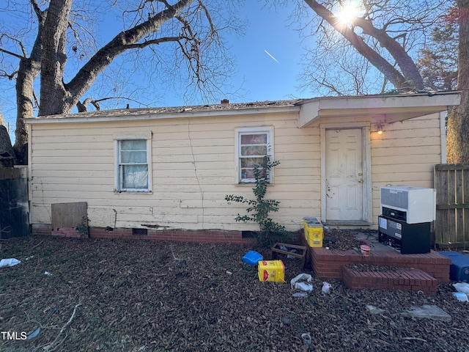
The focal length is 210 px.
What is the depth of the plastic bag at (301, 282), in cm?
317.0
